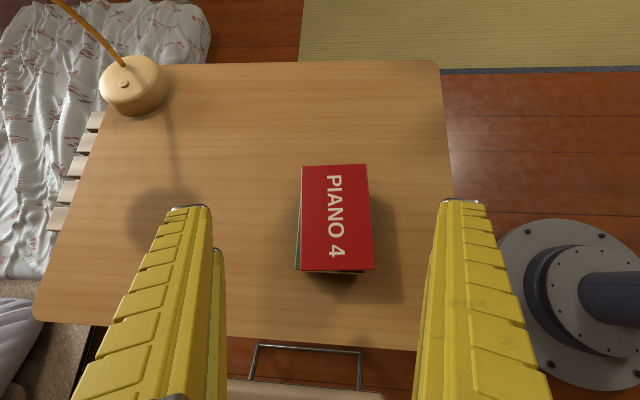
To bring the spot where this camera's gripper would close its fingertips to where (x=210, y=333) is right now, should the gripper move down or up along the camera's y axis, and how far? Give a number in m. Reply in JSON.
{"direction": "down", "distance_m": 0.035}

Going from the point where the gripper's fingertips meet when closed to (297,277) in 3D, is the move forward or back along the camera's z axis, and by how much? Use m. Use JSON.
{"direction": "forward", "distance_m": 0.153}

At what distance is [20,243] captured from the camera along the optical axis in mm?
865

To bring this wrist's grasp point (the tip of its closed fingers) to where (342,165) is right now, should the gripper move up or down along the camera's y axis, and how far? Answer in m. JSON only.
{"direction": "up", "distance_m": 0.056}

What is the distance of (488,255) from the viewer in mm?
87

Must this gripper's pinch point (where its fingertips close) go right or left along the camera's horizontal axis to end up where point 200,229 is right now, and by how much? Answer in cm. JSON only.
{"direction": "left", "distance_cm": 5.7}

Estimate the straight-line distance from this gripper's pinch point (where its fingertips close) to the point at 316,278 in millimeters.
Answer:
168

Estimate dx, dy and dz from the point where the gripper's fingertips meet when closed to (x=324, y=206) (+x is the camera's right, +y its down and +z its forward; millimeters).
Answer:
(3, -13, 107)

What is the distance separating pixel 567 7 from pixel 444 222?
1.968 m

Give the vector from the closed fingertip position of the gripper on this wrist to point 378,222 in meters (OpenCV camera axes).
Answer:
(0.072, 0.009, 0.166)

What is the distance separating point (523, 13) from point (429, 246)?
1703mm

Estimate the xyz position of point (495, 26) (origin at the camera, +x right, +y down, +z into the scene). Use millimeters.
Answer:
(903, -892, 1282)

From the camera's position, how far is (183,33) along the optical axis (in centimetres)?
115.7

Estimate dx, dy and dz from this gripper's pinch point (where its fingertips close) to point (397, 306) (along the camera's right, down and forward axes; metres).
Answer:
(0.086, 0.100, 0.135)

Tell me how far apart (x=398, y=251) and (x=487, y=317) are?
0.239 meters

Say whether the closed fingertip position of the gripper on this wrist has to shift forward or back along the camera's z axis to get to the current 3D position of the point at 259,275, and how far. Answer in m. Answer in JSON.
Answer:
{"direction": "forward", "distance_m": 0.157}

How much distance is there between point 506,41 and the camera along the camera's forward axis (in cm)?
124.8

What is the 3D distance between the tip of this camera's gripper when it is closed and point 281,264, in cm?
17.6

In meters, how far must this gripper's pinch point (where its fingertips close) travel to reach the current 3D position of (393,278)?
0.182

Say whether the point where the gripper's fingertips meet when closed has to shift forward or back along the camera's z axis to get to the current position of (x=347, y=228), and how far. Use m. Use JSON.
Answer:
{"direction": "forward", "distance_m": 0.098}
